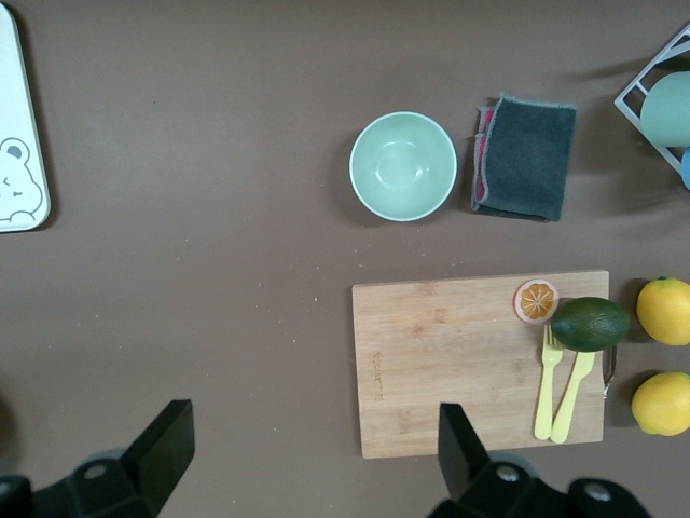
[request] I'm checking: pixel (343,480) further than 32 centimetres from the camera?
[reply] yes
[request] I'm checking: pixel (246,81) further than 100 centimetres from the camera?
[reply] no
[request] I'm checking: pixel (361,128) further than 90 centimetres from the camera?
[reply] no
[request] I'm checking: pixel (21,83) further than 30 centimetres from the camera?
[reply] yes
